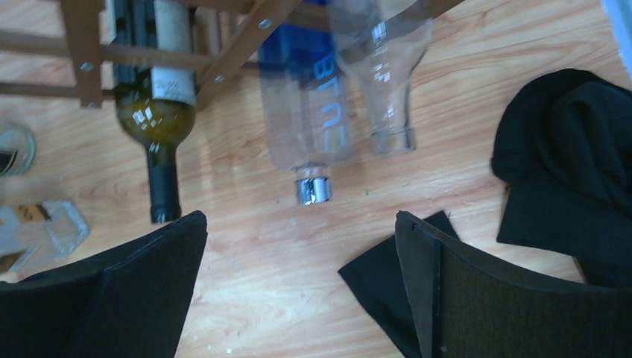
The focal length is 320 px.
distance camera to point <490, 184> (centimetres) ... 32.7
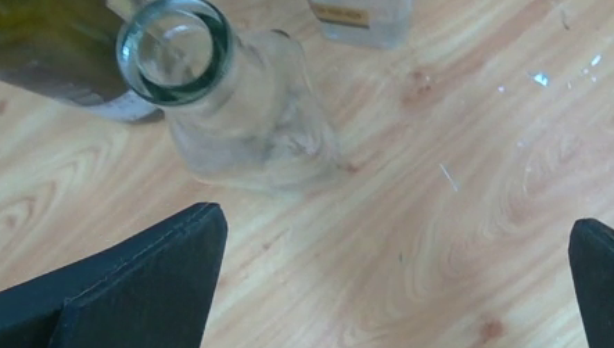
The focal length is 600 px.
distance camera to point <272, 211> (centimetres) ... 41.0
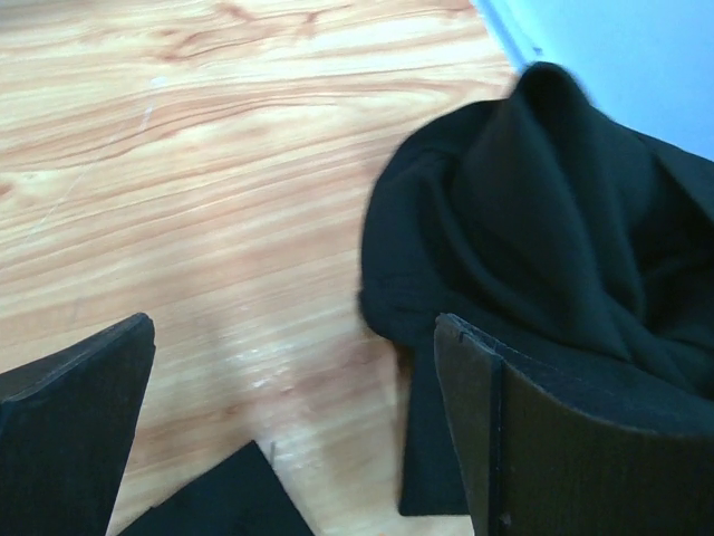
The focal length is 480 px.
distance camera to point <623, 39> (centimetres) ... 28.9
